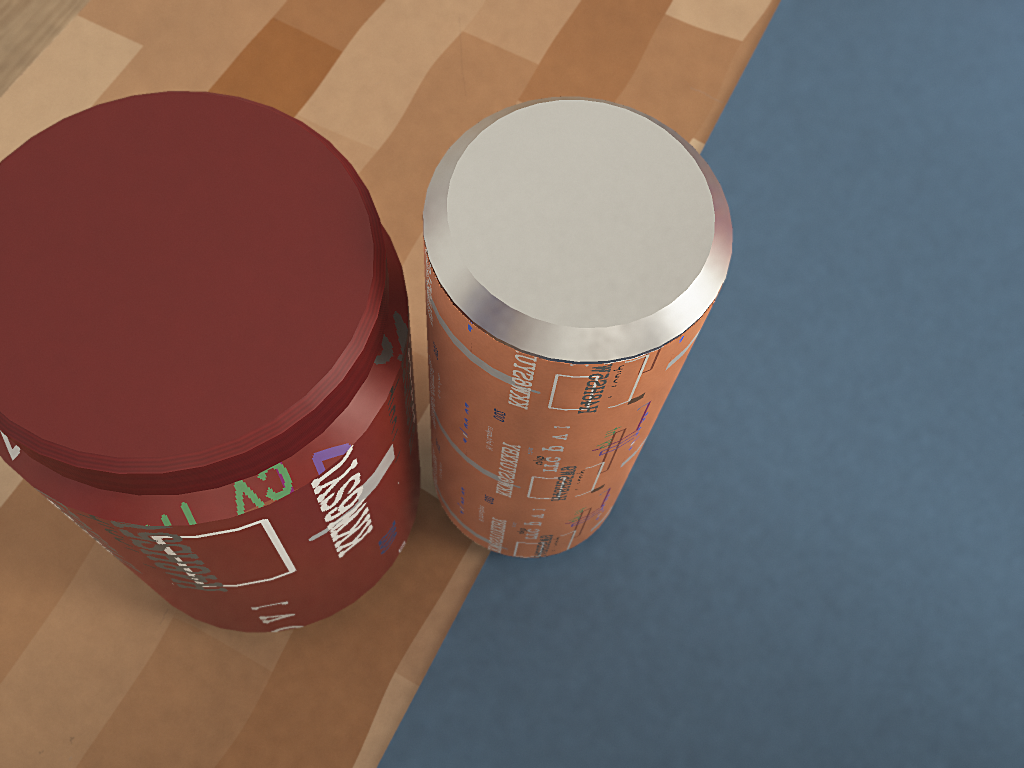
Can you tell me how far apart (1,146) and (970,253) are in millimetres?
313

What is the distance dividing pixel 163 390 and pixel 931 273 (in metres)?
0.253

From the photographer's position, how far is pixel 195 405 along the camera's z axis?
16.5 cm

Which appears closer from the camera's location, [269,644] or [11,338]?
[11,338]

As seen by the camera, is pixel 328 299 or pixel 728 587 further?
pixel 728 587

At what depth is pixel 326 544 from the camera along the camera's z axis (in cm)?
21.7

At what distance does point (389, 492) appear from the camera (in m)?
0.229

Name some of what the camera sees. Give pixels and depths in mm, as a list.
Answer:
- can (560, 310): 164 mm

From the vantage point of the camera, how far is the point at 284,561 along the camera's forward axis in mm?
212

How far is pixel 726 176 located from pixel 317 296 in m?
0.203

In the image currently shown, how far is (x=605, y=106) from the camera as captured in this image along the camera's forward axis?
0.594 ft

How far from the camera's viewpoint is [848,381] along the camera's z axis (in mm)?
312

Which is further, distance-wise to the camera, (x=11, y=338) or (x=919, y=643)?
(x=919, y=643)

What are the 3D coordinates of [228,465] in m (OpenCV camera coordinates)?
(-0.046, 0.013, 0.166)

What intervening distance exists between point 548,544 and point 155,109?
0.469 feet

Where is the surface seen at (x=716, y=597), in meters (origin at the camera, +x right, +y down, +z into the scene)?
(0.056, 0.059, 0.283)

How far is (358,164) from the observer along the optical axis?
335mm

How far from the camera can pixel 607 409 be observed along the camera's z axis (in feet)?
0.610
